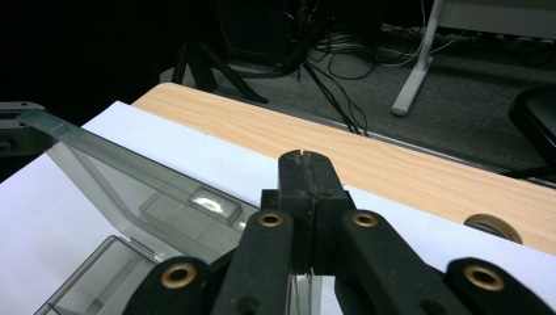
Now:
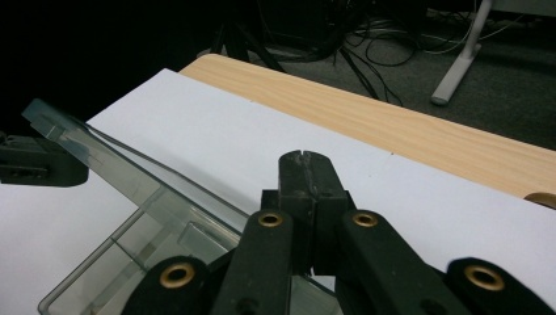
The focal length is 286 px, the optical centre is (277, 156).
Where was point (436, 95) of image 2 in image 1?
[395, 106]
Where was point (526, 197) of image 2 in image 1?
[466, 221]
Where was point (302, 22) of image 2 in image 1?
[264, 40]
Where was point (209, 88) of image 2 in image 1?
[163, 121]
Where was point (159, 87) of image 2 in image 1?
[110, 121]
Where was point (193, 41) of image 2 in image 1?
[154, 62]
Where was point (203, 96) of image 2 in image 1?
[157, 130]
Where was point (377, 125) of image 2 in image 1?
[330, 153]
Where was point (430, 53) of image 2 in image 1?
[388, 66]
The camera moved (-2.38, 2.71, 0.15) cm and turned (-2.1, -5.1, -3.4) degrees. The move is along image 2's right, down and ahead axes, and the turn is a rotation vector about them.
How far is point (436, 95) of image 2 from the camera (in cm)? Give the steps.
In image 1: (395, 106)
Lens distortion: small
Without the rotation = (395, 106) rotated by (2.1, 5.1, 3.4) degrees = (430, 101)
Disparity in x = 430 - 436 = -6 px, too small to triangulate
Depth by eye ≈ 121.9 cm
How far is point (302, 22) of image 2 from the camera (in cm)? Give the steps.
In image 1: (264, 40)
Lens distortion: small
Without the rotation = (264, 40) rotated by (2.1, 5.1, 3.4) degrees = (297, 28)
Disparity in y = 28 - 22 = 6 px, too small to triangulate
Depth by eye ≈ 144.3 cm
